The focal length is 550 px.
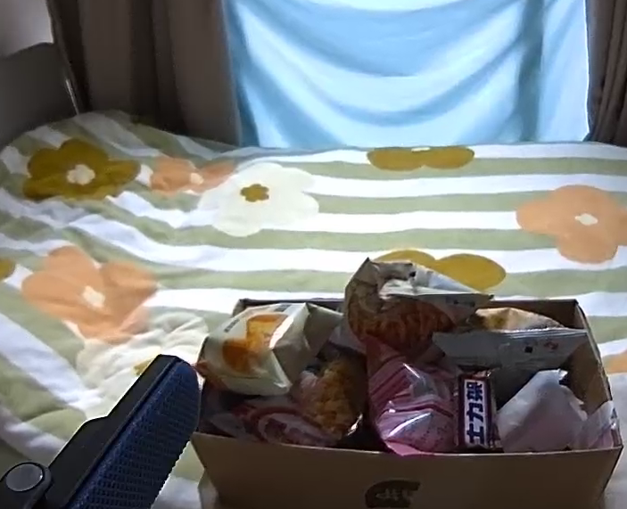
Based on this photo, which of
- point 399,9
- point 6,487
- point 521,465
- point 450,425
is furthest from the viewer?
point 399,9

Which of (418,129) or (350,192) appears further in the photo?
(418,129)

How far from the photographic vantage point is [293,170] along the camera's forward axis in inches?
53.38

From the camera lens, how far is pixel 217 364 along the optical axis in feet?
1.366

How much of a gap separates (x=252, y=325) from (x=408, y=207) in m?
0.825

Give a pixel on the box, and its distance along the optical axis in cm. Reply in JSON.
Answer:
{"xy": [415, 486], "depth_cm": 37.2}

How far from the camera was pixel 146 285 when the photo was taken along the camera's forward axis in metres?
1.038

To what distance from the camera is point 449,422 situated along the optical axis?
1.231 ft

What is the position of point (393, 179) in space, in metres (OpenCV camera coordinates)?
(0.190, -0.179, 1.290)

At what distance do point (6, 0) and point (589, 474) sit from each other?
1.765m

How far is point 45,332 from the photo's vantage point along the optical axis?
0.831 m

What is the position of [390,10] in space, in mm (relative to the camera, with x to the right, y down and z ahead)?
(209, -726, 1515)

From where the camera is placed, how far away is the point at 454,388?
0.394 metres

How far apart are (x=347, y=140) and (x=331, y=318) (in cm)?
135.4

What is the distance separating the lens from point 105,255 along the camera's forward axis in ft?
3.556

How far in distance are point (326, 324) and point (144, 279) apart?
68.4 cm

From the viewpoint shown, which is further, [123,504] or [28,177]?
[28,177]

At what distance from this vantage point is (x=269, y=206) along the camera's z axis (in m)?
1.237
